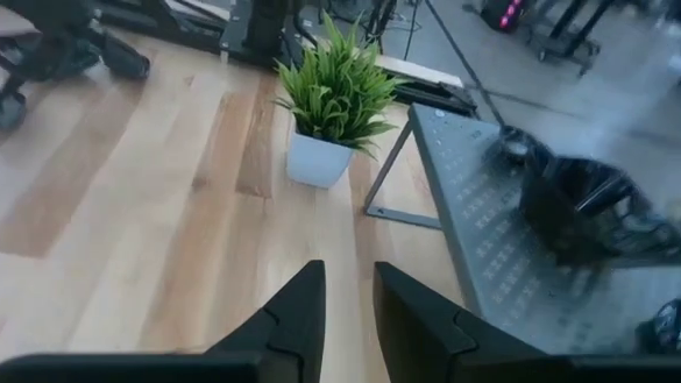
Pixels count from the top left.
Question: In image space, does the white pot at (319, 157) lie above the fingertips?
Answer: Yes.

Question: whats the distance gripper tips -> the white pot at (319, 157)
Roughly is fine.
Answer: The white pot at (319, 157) is 30 cm away.

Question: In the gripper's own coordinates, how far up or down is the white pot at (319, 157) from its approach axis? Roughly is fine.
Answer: The gripper should go 3 cm down.

